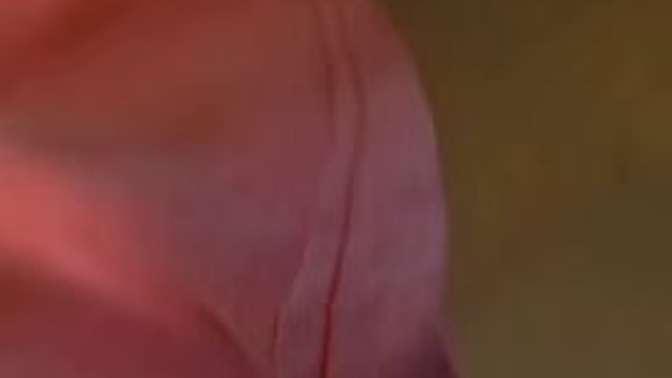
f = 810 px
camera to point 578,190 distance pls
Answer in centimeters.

41.6cm.

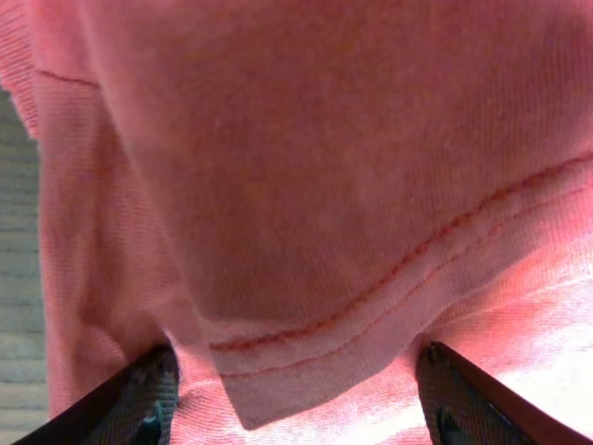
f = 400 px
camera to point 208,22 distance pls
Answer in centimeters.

6.6cm.

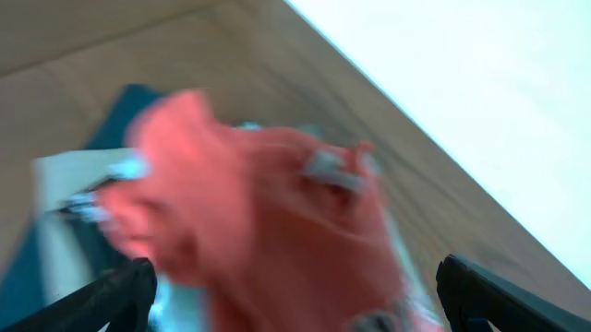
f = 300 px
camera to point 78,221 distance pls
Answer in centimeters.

25.4cm.

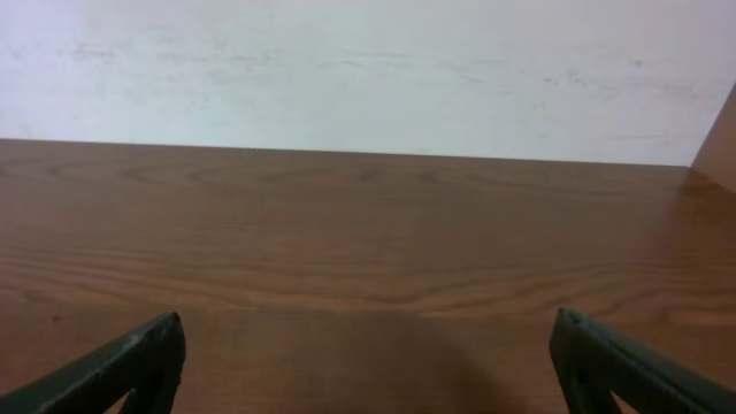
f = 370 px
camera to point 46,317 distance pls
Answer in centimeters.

29.7cm.

